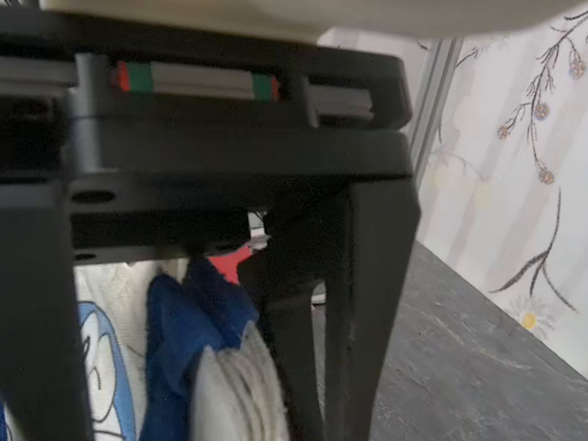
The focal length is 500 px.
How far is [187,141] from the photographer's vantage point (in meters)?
0.089

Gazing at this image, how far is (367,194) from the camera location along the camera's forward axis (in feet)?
0.346

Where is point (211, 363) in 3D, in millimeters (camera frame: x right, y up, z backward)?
(-18, -30, -109)

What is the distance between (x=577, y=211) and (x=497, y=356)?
202mm

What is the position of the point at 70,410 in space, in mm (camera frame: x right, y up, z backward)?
(-39, -31, -84)

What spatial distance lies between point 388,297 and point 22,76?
0.076 m

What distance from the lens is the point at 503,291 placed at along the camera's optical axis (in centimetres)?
72.9

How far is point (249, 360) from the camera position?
110mm

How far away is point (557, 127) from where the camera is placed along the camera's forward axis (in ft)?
2.233

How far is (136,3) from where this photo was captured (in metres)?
0.088

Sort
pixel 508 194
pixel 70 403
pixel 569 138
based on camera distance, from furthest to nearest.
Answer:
1. pixel 508 194
2. pixel 569 138
3. pixel 70 403

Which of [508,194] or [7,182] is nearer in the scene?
[7,182]

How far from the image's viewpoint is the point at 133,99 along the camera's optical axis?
86 mm

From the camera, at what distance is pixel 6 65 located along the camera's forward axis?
0.082 metres

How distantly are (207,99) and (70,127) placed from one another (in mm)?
24

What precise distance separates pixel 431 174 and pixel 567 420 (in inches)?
18.28

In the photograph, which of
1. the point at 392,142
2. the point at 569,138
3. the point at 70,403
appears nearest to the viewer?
the point at 70,403

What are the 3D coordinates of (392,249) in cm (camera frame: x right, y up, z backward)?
(2.1, -0.6, -10.7)

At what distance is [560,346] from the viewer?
25.29 inches

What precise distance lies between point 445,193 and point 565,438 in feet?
1.460

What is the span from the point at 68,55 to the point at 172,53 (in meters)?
0.017
